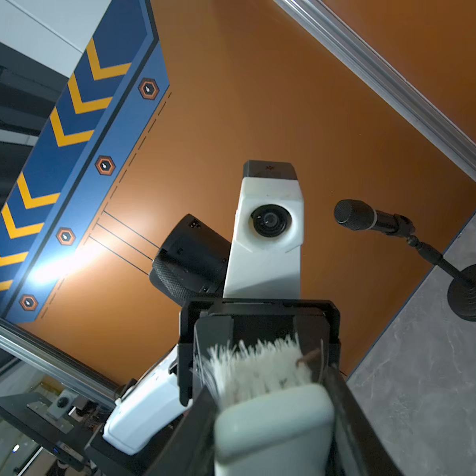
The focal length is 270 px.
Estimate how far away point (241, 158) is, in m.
0.650
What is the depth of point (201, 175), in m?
0.651
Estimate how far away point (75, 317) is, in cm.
69.4
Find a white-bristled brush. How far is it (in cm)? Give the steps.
Pixel: (275, 422)
Opposite edges: (218, 415), (331, 403)
Apparent size = √((331 − 218)² + (415 − 403)²) = 114 px
Actual size ≈ 3.1 cm
Depth = focal length × actual size ÷ apparent size = 270 × 3.1 ÷ 114 = 7.3 cm
